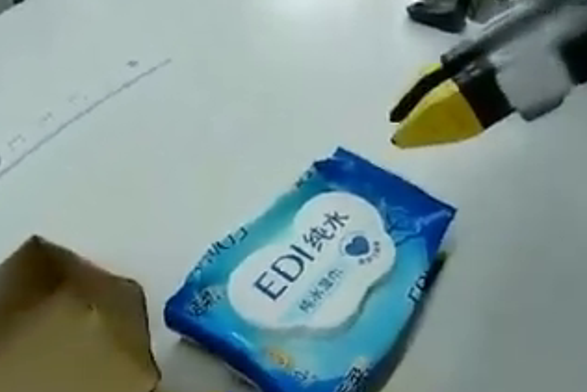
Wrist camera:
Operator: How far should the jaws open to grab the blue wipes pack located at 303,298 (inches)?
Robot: 4.5 inches.
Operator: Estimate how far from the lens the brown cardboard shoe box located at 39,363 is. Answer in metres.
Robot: 0.172 metres.
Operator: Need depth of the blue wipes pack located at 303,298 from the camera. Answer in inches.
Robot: 8.4 inches.
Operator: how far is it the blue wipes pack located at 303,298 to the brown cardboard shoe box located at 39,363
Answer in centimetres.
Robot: 15.6 centimetres.
